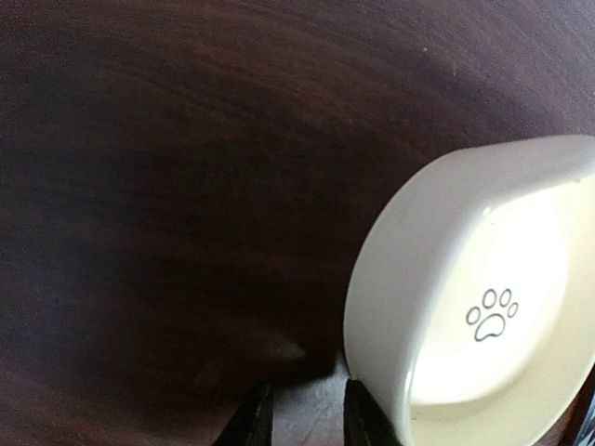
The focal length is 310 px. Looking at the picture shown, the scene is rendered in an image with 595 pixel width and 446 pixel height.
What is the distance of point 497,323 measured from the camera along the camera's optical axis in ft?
0.355

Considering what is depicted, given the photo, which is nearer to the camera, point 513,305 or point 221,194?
point 221,194

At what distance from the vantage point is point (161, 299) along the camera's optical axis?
84 millimetres

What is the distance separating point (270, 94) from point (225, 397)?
0.098m

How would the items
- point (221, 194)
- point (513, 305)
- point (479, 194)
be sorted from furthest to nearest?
point (513, 305) → point (221, 194) → point (479, 194)

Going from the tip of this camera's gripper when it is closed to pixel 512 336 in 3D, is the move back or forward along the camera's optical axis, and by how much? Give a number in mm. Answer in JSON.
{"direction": "forward", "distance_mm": 20}

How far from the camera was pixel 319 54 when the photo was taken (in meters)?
0.087

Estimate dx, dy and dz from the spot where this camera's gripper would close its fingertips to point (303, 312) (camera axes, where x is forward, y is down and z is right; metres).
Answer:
(0.003, -0.028, -0.002)

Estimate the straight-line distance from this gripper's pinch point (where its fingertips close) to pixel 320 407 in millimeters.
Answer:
15

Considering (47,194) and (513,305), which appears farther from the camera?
(513,305)

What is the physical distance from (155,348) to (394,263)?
0.248ft

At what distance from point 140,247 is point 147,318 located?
22 millimetres

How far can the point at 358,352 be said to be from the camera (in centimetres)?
8.7

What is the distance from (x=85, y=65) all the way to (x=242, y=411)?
11.0cm

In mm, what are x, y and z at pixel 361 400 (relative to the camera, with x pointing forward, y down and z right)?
(77, 47, 15)

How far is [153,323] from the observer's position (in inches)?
3.32

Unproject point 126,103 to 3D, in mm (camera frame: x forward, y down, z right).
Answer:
(75, -37, -52)

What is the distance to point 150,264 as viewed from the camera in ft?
0.270

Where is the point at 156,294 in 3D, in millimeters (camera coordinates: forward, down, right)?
(84, 18, -44)

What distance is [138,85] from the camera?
0.246 feet

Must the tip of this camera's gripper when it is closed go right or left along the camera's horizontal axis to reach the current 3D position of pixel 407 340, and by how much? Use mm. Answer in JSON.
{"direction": "right", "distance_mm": 21}

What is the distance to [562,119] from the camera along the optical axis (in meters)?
0.121

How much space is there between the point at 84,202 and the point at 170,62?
0.157ft

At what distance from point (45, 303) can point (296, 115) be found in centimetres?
9.9

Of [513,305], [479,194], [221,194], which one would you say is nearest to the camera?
[479,194]

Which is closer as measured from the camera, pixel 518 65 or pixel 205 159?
pixel 205 159

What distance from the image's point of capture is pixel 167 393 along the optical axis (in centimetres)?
8.8
